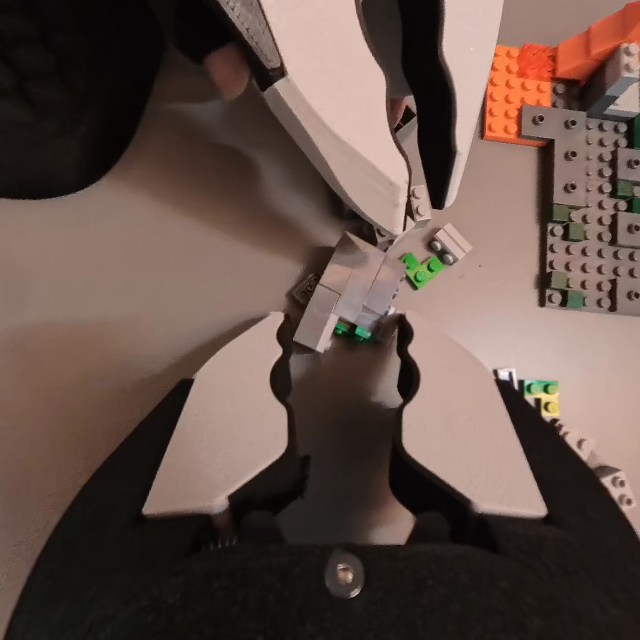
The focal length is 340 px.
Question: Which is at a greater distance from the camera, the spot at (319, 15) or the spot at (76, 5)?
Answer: The spot at (76, 5)

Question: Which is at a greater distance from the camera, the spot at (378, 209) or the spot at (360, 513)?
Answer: The spot at (360, 513)

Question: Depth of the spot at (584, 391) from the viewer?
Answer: 14.7 centimeters

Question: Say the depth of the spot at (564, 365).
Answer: 14.9 centimeters

